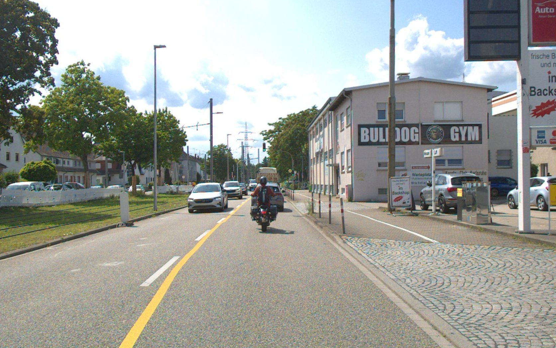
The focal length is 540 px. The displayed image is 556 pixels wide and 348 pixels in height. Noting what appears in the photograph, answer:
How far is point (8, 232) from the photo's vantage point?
17.1 m

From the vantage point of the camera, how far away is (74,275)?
27.9 ft

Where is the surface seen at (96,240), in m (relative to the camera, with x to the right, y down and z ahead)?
(-4.84, 1.68, 14.23)

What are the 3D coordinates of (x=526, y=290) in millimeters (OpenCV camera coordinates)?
(3312, 1482, 7182)

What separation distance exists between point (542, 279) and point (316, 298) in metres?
3.42

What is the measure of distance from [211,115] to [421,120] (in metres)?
26.6

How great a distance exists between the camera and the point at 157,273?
8569 millimetres

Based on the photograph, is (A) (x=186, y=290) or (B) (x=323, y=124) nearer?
(A) (x=186, y=290)

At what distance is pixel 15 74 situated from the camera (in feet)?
92.3

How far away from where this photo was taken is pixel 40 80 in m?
33.0

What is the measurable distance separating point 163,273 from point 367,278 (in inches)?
128

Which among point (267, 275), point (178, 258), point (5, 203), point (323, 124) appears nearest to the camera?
point (267, 275)

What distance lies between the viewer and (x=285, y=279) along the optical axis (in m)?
8.22

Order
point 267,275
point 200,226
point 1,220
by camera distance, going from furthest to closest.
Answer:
1. point 1,220
2. point 200,226
3. point 267,275

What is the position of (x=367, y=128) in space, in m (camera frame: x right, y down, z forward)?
(6.26, -3.02, 37.50)

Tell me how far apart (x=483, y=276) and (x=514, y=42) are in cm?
738

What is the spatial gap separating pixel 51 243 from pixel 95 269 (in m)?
5.05

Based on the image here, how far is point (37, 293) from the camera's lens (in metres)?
7.18

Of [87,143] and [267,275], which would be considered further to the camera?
[87,143]

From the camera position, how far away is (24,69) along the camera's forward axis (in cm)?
2993

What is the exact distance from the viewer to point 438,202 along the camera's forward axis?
23.8m

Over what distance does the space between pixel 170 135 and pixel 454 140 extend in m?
48.0

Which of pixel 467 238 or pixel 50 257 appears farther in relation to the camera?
pixel 467 238
